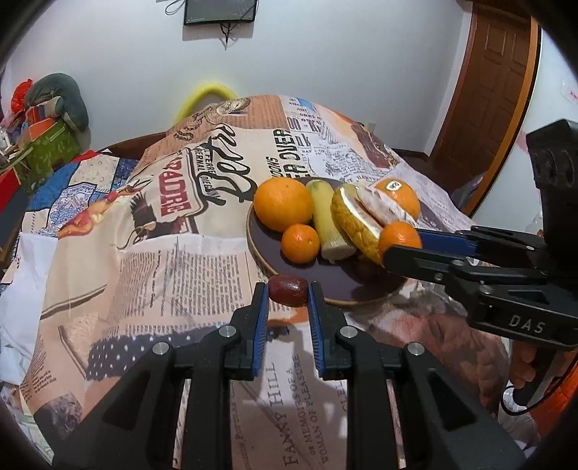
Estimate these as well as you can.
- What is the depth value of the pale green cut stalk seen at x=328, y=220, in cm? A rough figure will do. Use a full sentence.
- The distance between the lens and the pale green cut stalk seen at x=328, y=220 is 22 cm.
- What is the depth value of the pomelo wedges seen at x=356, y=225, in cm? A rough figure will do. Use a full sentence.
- The distance between the lens and the pomelo wedges seen at x=356, y=225 is 19 cm.
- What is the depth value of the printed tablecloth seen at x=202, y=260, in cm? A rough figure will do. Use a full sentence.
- The distance between the lens and the printed tablecloth seen at x=202, y=260 is 20 cm.
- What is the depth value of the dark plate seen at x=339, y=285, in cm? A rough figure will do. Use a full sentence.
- The distance between the lens and the dark plate seen at x=339, y=285 is 20 cm.
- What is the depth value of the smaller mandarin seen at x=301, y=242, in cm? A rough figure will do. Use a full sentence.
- The distance between the lens and the smaller mandarin seen at x=301, y=242 is 20 cm.
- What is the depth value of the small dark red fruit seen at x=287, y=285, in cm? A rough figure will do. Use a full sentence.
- The distance between the lens and the small dark red fruit seen at x=287, y=285 is 12 cm.
